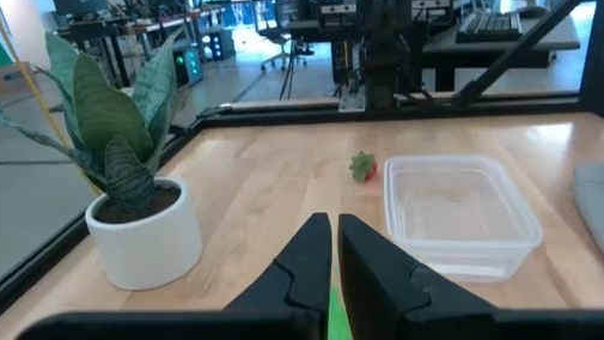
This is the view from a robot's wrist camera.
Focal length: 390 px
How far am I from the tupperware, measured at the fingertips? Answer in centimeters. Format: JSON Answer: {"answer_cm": 37.0}
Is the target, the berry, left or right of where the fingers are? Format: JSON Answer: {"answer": "right"}
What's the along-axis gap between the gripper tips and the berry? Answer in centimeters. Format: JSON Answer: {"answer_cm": 40.4}
